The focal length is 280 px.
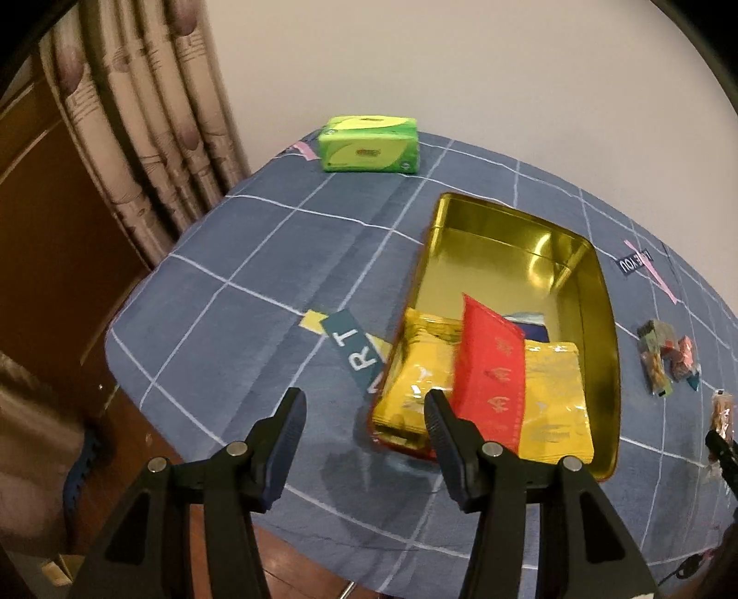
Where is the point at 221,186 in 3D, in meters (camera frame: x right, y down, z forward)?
(-0.438, -0.402, 0.726)

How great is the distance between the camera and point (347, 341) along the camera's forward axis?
0.739 ft

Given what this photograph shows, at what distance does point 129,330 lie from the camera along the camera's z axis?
0.789ft

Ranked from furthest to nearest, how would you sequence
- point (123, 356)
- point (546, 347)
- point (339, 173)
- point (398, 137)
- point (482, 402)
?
point (339, 173)
point (398, 137)
point (123, 356)
point (546, 347)
point (482, 402)

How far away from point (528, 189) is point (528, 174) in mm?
58

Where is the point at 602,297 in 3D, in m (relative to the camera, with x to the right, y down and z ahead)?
(0.218, -0.019, 0.192)

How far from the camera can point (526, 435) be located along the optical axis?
0.145 meters

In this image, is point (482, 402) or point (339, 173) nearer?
point (482, 402)

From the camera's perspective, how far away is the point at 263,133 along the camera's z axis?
616 millimetres

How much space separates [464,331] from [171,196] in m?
0.769

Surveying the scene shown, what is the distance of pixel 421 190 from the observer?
33.5cm

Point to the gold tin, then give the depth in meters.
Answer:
(595,295), 0.206 meters

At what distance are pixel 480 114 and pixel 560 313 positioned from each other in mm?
378

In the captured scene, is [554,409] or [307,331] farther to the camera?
[307,331]

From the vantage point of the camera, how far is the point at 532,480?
0.199 feet

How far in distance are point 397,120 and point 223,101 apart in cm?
59.1

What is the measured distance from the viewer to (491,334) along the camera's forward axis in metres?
0.171

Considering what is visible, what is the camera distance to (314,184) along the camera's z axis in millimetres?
354
